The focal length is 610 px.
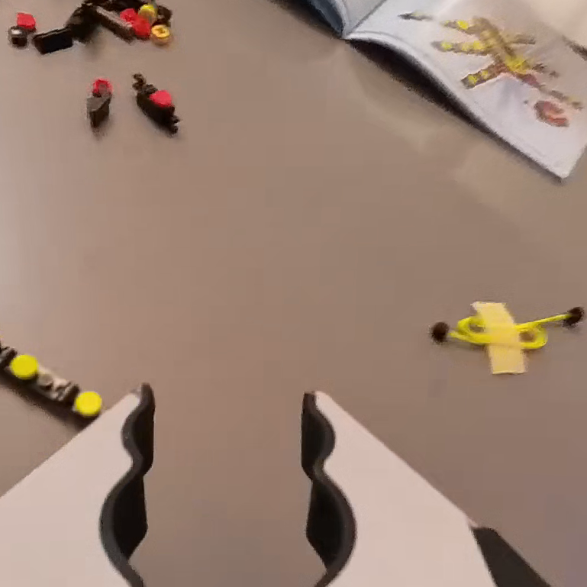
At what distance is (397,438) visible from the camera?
227 millimetres

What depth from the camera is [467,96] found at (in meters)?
0.354

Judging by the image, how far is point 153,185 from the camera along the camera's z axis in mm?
266

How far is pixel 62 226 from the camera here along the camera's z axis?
0.240 metres

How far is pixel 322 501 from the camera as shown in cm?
10.2

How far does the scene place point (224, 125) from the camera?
0.984ft

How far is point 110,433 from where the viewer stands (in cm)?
10.9

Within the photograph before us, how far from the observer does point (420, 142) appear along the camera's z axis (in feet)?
1.093
